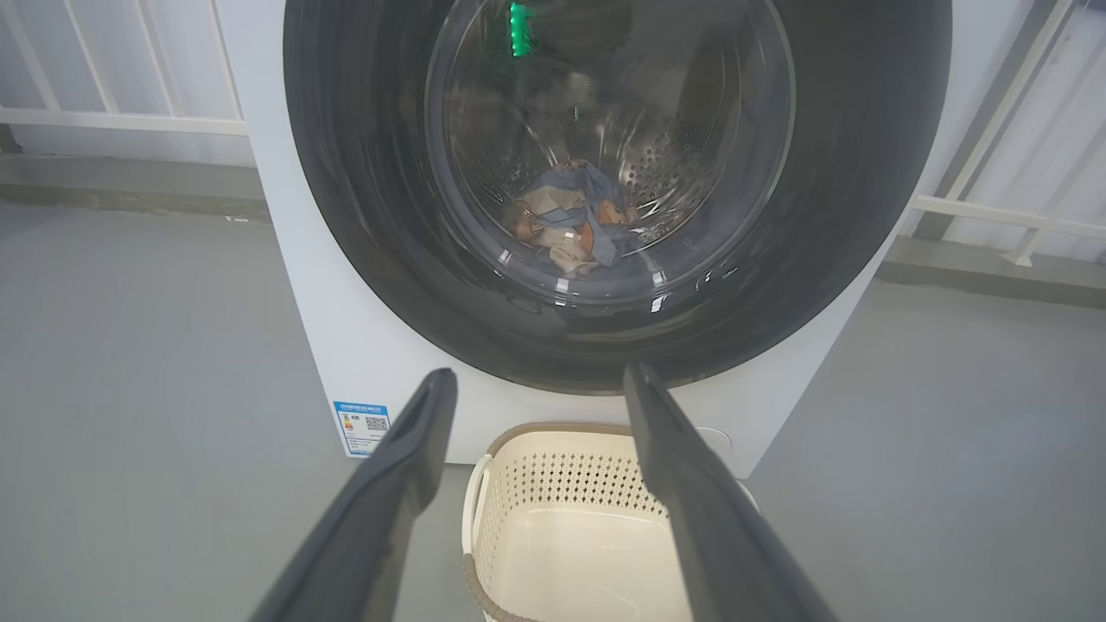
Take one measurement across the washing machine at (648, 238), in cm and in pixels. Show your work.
Actual size ≈ 52.3 cm
Opposite edges: (278, 238), (890, 238)
Size in the image = 890 − 278 = 612 px
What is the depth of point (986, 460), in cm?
66.8
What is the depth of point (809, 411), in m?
0.731
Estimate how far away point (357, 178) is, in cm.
32.3
